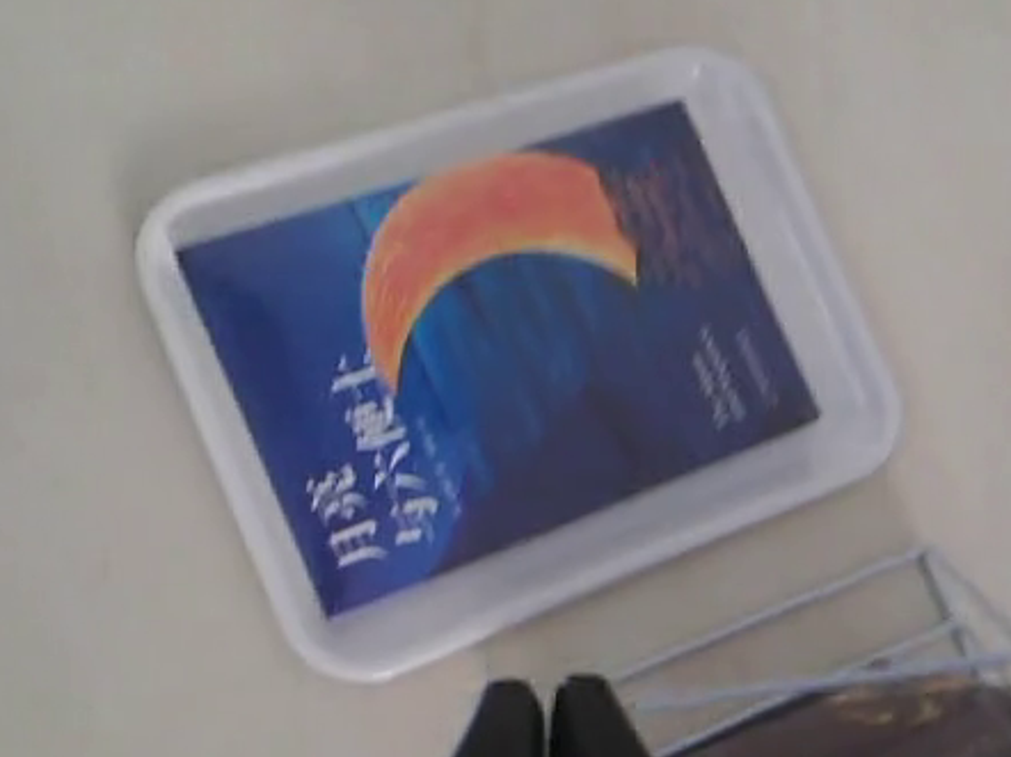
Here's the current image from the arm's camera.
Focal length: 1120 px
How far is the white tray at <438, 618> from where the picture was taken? 40.8 centimeters.
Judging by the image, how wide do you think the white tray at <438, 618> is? 26.2 centimeters.
